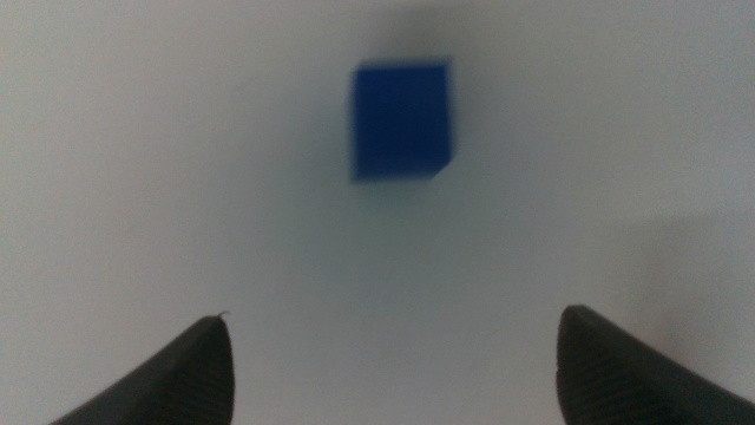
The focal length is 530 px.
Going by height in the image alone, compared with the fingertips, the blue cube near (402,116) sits higher.
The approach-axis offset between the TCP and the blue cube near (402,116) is 16.7 centimetres.
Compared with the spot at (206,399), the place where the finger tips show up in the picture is higher.
